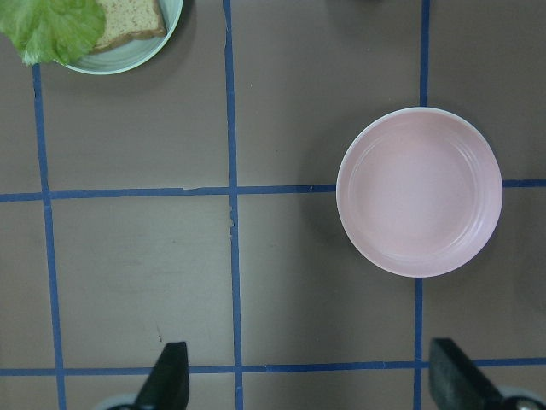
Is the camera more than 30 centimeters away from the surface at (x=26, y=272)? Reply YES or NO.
YES

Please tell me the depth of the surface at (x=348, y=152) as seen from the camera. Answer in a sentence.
Measured from the camera, the surface at (x=348, y=152) is 48.0 centimeters away.

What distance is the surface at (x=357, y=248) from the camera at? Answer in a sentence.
The distance between the lens and the surface at (x=357, y=248) is 52.0 centimeters.

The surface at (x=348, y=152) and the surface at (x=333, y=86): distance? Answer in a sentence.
The surface at (x=333, y=86) lies at a distance from the surface at (x=348, y=152) of about 8.9 centimeters.

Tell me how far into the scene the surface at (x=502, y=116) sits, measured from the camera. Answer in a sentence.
Measured from the camera, the surface at (x=502, y=116) is 50.1 centimeters away.

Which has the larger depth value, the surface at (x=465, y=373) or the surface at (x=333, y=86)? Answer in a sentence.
Out of the surface at (x=465, y=373) and the surface at (x=333, y=86), the one further from the camera is the surface at (x=333, y=86).

